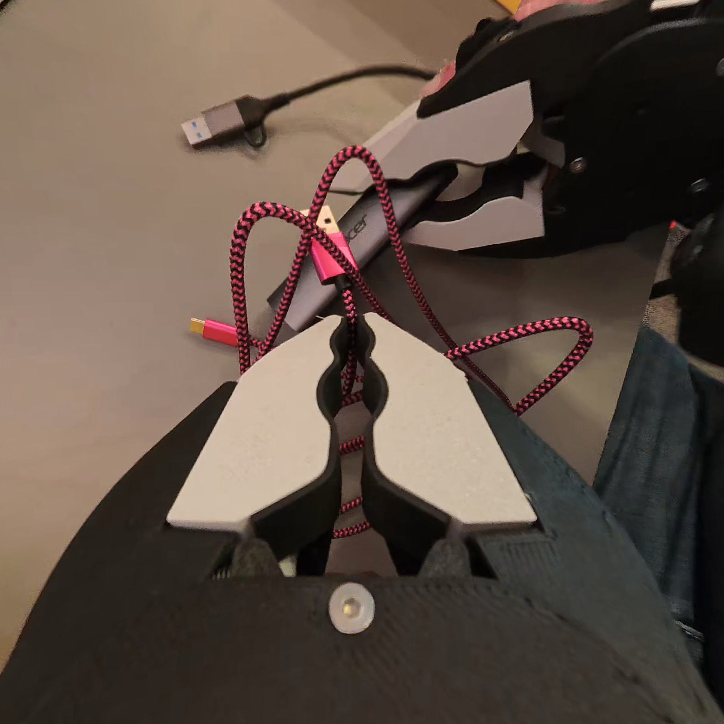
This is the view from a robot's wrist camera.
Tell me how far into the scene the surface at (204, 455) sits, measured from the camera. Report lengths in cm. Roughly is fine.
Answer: 7 cm
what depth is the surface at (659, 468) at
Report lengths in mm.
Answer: 272 mm
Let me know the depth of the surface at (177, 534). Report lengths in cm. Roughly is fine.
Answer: 6 cm
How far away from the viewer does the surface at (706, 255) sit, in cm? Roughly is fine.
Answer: 8 cm
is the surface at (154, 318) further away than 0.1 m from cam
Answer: yes
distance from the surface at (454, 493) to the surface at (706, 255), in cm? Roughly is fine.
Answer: 7 cm
